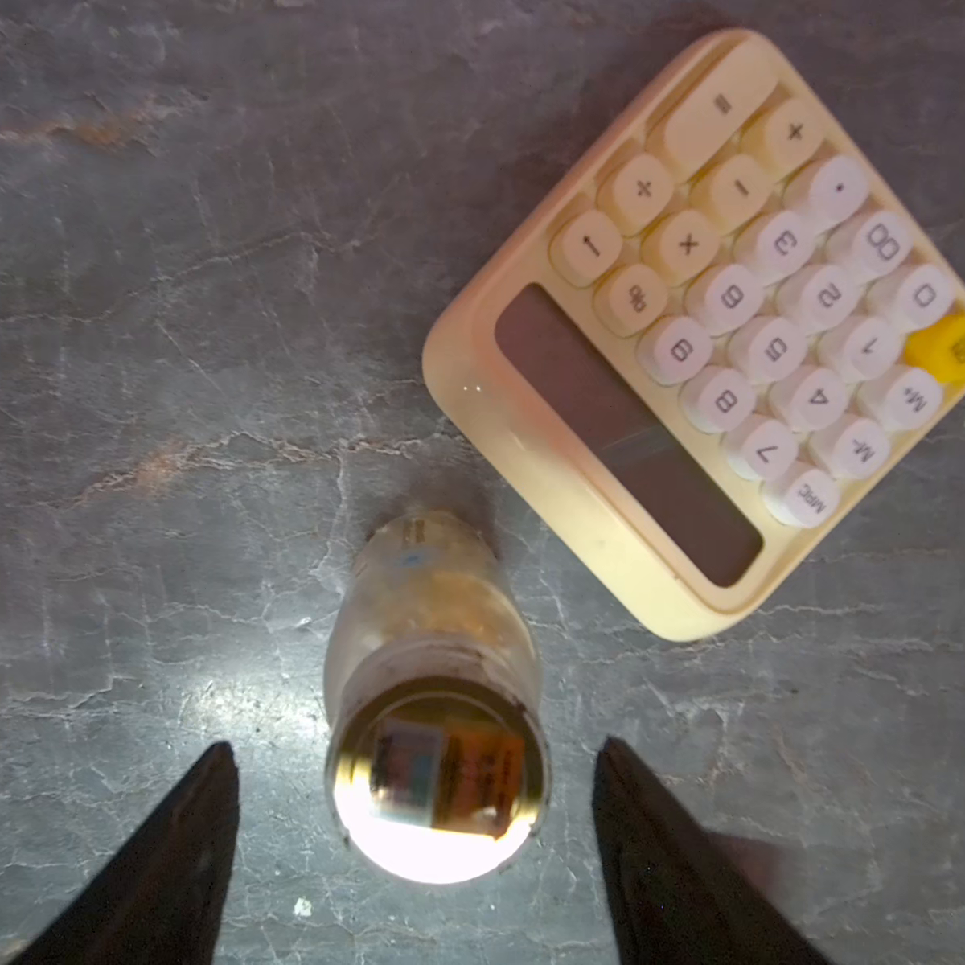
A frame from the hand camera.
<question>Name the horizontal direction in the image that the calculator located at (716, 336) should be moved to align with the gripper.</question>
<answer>left</answer>
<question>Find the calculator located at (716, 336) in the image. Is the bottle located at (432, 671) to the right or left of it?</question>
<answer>left</answer>
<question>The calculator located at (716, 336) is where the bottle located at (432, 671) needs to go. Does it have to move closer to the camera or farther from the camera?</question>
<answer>farther</answer>
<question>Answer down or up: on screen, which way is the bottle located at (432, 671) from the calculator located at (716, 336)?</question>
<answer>down</answer>
